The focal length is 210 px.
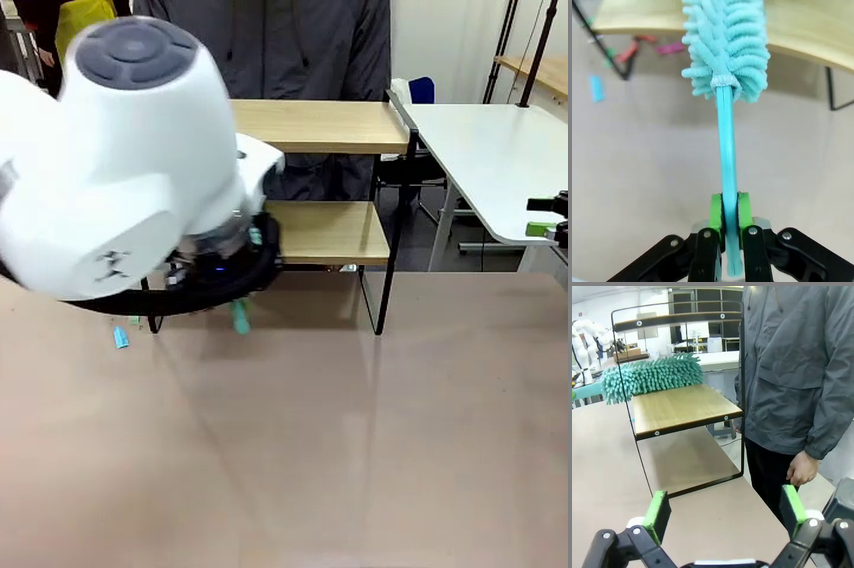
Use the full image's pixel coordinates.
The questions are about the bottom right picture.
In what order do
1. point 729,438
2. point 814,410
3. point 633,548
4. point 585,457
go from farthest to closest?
point 729,438, point 585,457, point 814,410, point 633,548

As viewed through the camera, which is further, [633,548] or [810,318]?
[810,318]

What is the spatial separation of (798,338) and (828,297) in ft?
0.430

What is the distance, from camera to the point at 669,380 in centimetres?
55.6

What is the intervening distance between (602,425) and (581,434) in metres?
0.096

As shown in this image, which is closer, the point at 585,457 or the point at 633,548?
the point at 633,548

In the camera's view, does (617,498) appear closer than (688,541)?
No

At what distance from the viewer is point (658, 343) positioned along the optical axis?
5906 millimetres

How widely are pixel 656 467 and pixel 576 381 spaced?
7.186ft

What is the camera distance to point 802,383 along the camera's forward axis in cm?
49.1

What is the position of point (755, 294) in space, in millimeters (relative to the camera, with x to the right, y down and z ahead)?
(125, -399, 544)

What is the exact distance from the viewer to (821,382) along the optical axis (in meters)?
0.472

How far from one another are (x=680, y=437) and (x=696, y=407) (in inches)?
9.56

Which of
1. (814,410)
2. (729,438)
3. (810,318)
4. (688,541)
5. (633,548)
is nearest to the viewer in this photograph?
(633,548)

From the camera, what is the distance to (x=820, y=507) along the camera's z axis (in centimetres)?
126.4

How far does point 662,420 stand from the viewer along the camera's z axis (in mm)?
379

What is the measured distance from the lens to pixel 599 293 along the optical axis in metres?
4.564

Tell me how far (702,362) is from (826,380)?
152.6 cm

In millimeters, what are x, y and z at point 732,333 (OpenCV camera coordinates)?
(688, -3334, 7000)

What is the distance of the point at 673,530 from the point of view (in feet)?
1.140

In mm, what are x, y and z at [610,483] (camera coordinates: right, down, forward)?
(-252, 137, 464)

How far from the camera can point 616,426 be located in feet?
2.437

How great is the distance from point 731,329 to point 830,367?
7282mm
